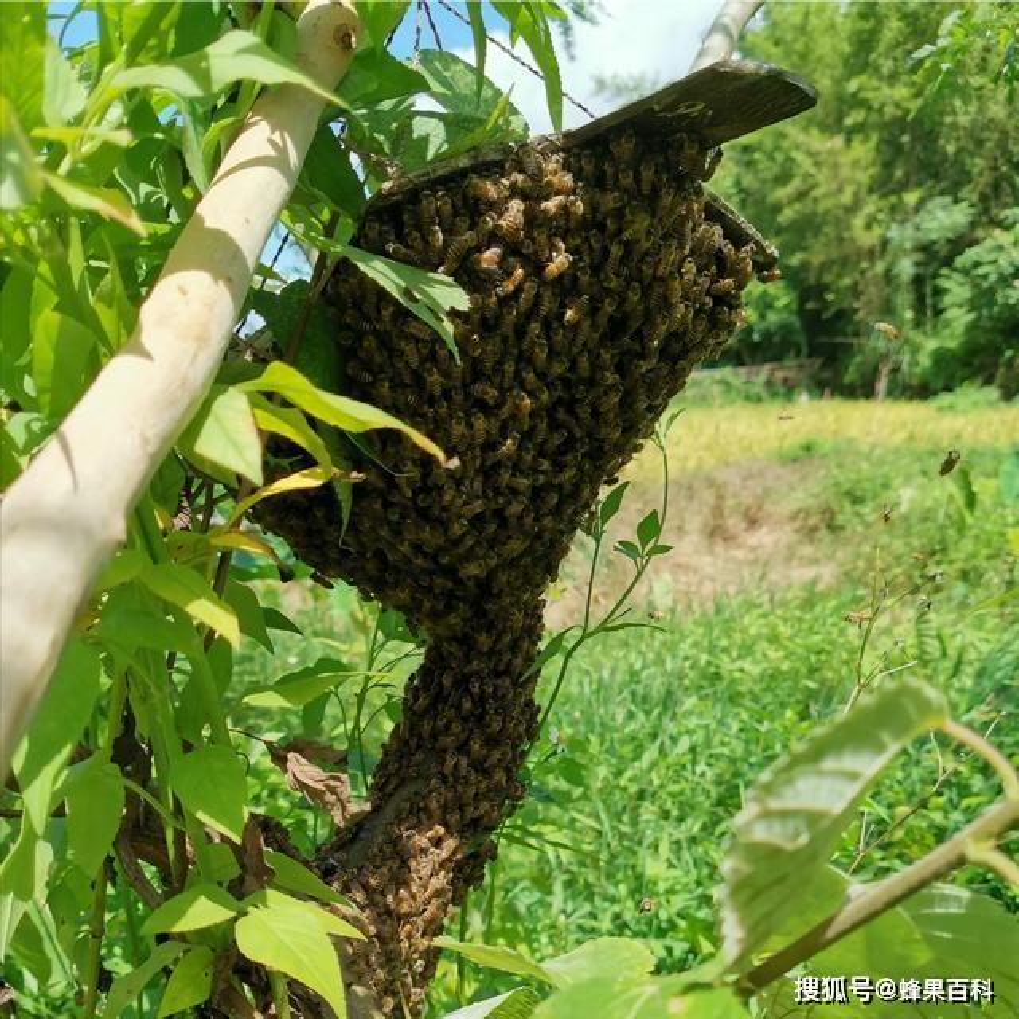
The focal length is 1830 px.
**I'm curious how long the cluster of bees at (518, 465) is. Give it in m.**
close to 0.356 metres

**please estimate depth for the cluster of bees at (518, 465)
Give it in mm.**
Approximately 757 millimetres.

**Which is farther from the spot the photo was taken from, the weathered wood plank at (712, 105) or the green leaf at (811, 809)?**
That's the weathered wood plank.

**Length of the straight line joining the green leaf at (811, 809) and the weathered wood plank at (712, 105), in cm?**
That's roughly 32.1 centimetres.

